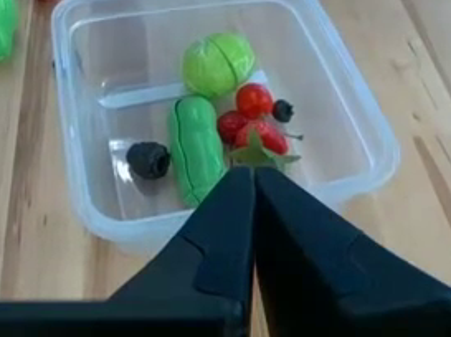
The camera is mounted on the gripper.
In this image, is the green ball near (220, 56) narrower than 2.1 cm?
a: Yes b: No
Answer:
b
